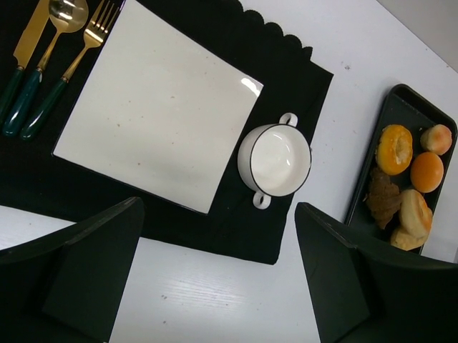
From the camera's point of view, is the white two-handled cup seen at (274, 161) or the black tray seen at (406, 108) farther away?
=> the black tray
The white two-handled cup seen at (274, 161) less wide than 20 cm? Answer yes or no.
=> yes
